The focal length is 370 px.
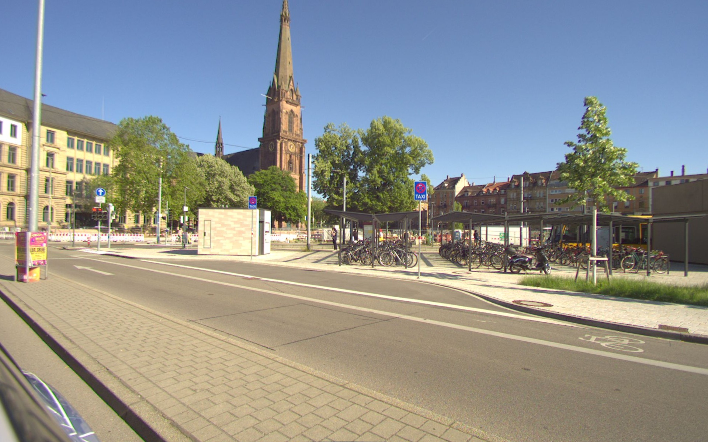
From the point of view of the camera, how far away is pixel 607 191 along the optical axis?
10.5 meters

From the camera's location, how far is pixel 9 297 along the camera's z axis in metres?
7.38

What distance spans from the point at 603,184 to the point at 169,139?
2741 inches

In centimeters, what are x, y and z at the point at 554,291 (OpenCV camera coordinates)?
(565, 193, 1013)

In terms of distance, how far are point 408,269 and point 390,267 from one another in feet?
3.03

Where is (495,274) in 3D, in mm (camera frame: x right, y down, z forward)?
(6044, 2216, 15148)

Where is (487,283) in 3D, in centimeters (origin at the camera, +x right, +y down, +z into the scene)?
(453, 203, 1198)

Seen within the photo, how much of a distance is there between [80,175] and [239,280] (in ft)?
251

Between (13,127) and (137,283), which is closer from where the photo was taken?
(137,283)

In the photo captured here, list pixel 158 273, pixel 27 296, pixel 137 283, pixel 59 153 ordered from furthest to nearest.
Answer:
pixel 59 153 > pixel 158 273 > pixel 137 283 > pixel 27 296

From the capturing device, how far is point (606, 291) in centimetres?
1017

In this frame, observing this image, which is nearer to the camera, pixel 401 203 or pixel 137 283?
pixel 137 283

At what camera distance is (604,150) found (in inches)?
429

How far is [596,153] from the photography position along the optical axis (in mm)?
11663

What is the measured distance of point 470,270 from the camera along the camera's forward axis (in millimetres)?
16074

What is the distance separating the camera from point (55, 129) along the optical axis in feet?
217

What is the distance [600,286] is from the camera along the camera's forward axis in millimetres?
10416

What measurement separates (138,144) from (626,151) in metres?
75.4

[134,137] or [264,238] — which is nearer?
[264,238]

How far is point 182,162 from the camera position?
62625mm

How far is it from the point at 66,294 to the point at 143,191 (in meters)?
58.1

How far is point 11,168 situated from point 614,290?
81.2 meters

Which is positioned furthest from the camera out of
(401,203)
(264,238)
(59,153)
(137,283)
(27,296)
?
(59,153)
